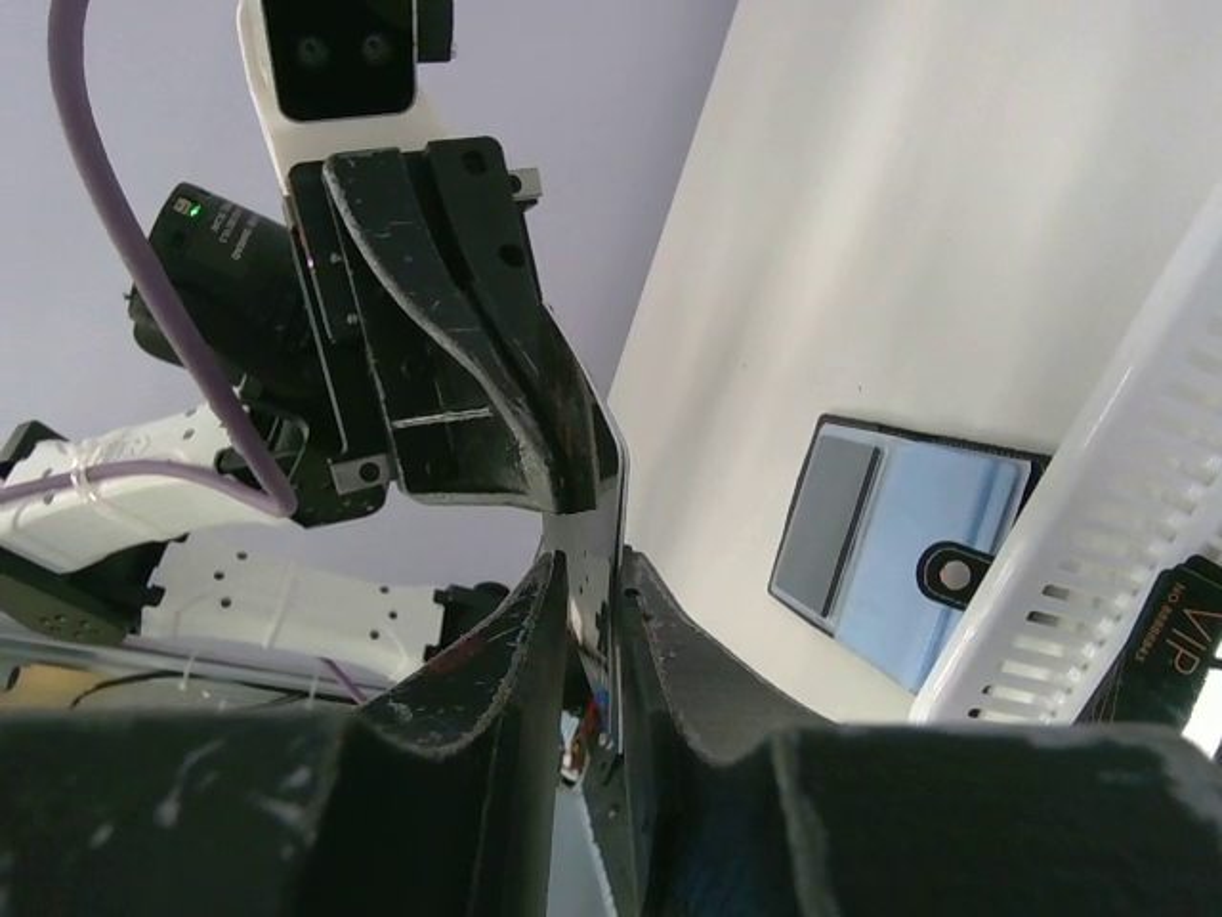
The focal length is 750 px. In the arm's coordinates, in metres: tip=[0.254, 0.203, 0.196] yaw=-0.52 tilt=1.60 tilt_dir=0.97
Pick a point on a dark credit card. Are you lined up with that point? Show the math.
Dark credit card: pixel (1152, 686)
Where the gripper would land if it went straight down: (1195, 725)
Gap right in the image ≈ -0.001 m
Gap up in the image ≈ 0.010 m
Image right, in the arm's axes = (cos(yaw), sin(yaw)) = (cos(-0.52), sin(-0.52)) = (0.868, -0.497)
Image up, in the arm's axes = (-sin(yaw), cos(yaw)) = (0.497, 0.868)
Move = gap right × image right + gap up × image up = -0.001 × (0.868, -0.497) + 0.010 × (0.497, 0.868) = (0.004, 0.009) m
Goal = tip + move = (0.254, 0.203) + (0.004, 0.009) = (0.258, 0.212) m
Length of the move = √(0.004² + 0.009²) = 0.010 m
Lined up (within 0.02 m)? 0.010 < 0.02, so yes
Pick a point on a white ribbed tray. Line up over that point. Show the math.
White ribbed tray: pixel (1127, 501)
Where the gripper would land if it went straight down: (1195, 725)
Gap right in the image ≈ 0.026 m (as if seen from straight overhead; perspective puts the point's pixel left of the landing spot)
Gap up in the image ≈ 0.054 m
Image right, in the arm's axes = (cos(yaw), sin(yaw)) = (cos(-0.52), sin(-0.52)) = (0.868, -0.497)
Image up, in the arm's axes = (-sin(yaw), cos(yaw)) = (0.497, 0.868)
Move = gap right × image right + gap up × image up = 0.026 × (0.868, -0.497) + 0.054 × (0.497, 0.868) = (0.049, 0.034) m
Goal = tip + move = (0.254, 0.203) + (0.049, 0.034) = (0.303, 0.237) m
Length of the move = √(0.049² + 0.034²) = 0.060 m
Lined up before the move (within 0.02 m)? 0.060 ≥ 0.02, so no
